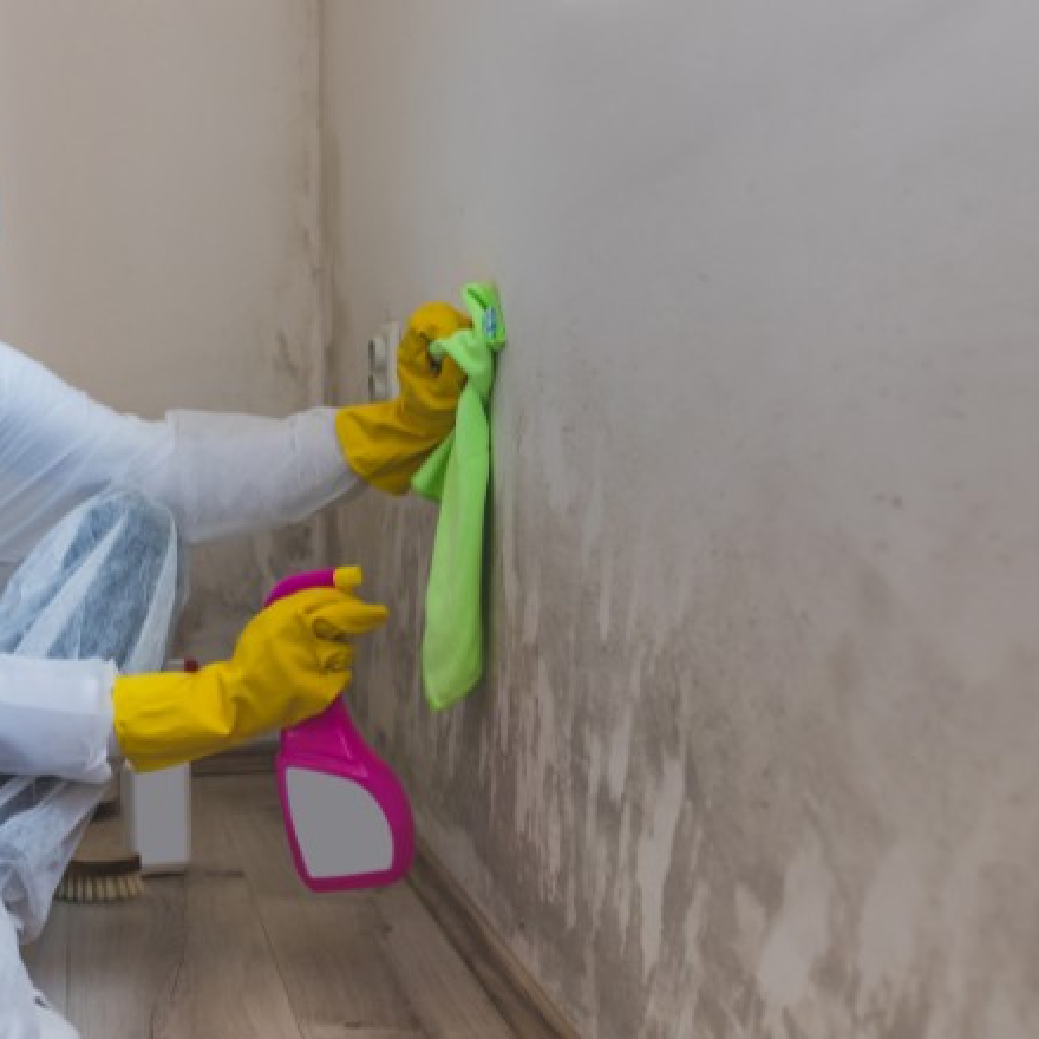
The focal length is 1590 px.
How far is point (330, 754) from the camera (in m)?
1.486
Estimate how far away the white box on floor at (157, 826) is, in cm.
176.6
